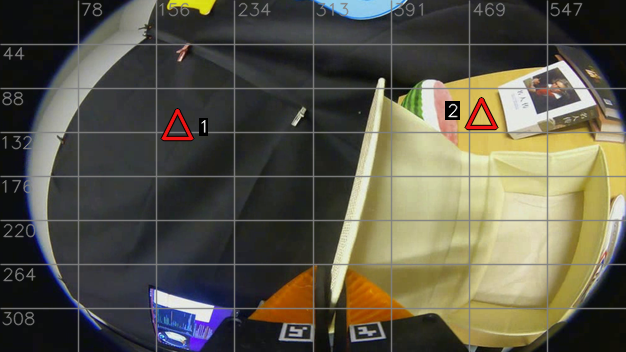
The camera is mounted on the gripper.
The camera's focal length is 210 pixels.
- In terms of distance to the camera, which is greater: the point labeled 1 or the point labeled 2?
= point labeled 1
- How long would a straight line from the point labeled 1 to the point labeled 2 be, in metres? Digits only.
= 1.120
